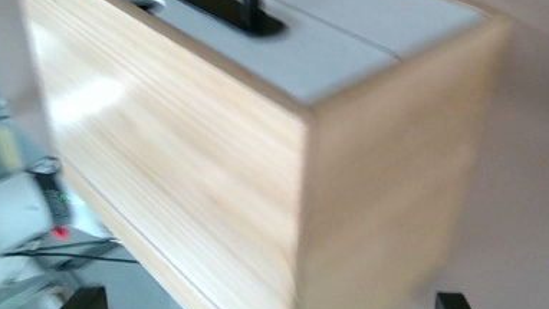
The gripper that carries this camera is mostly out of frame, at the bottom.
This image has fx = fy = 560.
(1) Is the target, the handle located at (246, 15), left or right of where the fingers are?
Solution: left
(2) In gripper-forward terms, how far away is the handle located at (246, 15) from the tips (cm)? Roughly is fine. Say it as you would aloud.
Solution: eighteen centimetres
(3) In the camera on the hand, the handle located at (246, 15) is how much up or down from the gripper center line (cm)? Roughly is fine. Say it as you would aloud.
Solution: nine centimetres up
